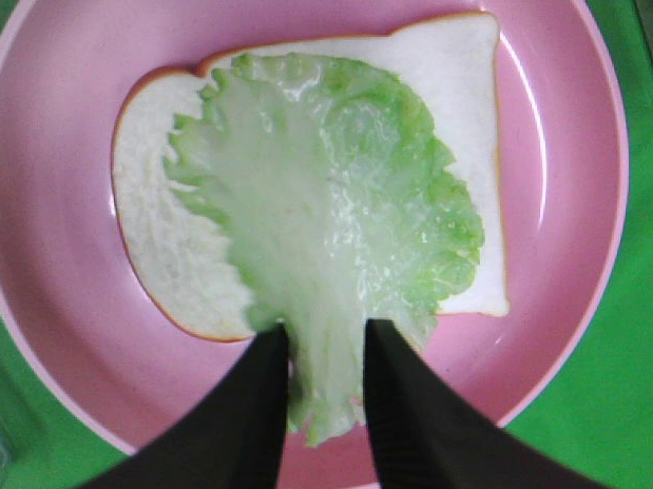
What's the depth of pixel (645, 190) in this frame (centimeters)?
22.1 centimeters.
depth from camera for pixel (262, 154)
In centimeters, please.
14.3 centimeters.
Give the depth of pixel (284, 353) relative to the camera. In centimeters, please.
11.3 centimeters.
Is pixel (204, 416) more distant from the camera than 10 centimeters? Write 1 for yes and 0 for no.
0
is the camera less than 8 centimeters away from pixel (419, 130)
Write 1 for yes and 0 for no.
0
